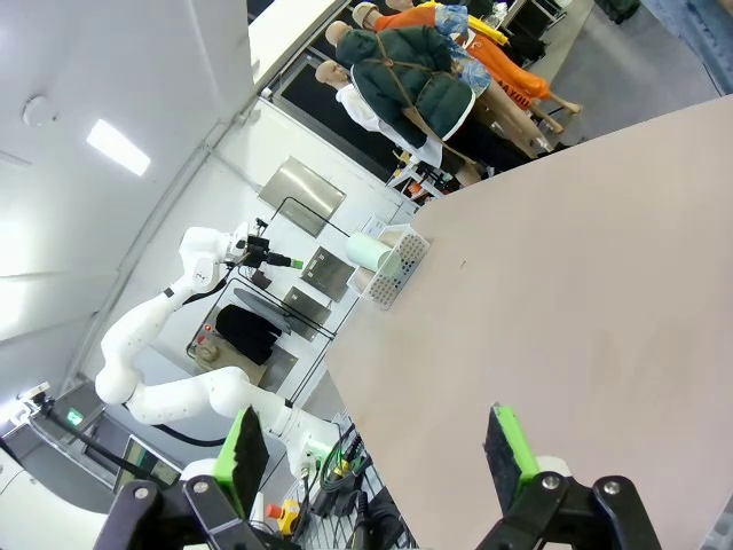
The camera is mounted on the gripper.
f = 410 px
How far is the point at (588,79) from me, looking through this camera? approximately 9.1 ft
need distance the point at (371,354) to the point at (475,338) approximately 1.2 ft
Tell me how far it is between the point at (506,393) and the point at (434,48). approximately 7.1 ft
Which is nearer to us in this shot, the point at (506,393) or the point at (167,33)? the point at (506,393)
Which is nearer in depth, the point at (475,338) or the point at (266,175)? the point at (475,338)
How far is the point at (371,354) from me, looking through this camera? approximately 2.9 ft
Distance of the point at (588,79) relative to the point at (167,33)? approximately 10.4 ft
